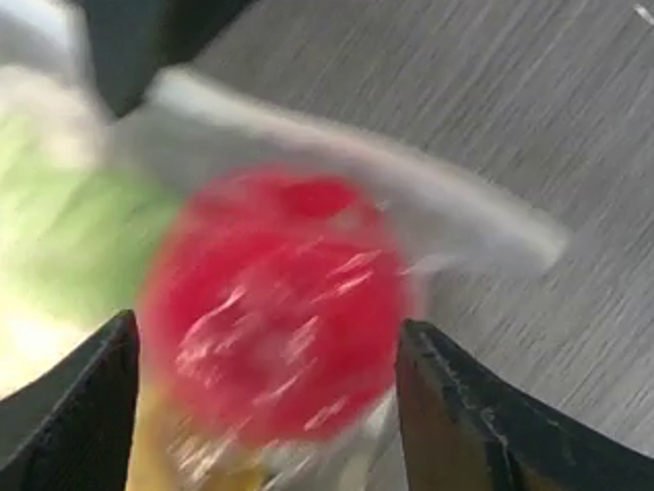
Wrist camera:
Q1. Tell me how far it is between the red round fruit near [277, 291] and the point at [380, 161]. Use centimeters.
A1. 12 cm

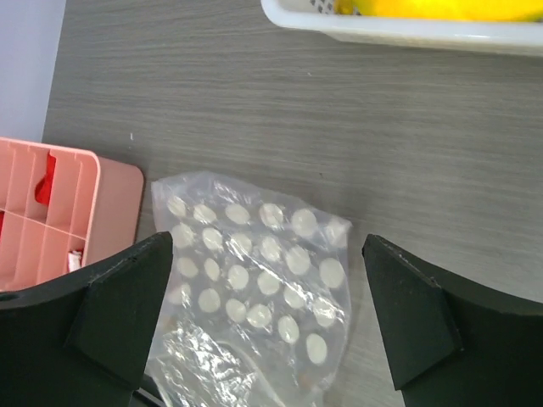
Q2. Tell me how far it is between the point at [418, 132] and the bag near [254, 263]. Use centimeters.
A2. 23 cm

